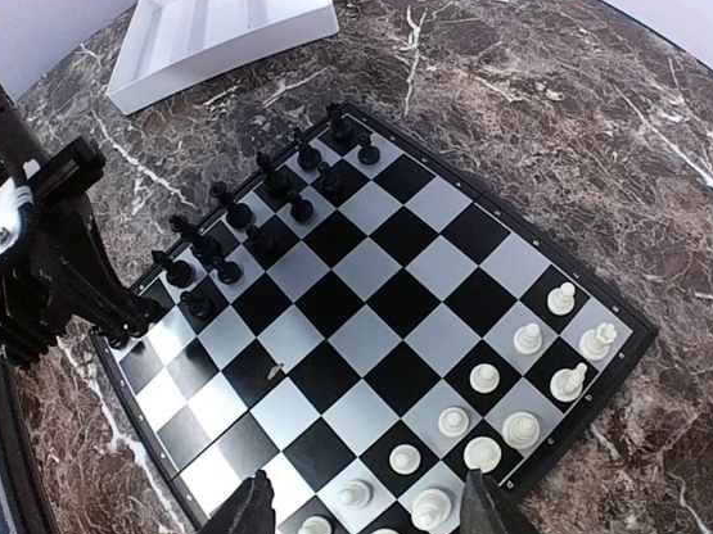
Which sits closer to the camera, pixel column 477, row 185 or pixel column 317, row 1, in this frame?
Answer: Pixel column 477, row 185 sits closer.
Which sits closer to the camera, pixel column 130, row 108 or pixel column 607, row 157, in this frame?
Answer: That would be pixel column 607, row 157.
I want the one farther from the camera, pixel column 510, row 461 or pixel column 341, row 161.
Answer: Looks like pixel column 341, row 161.
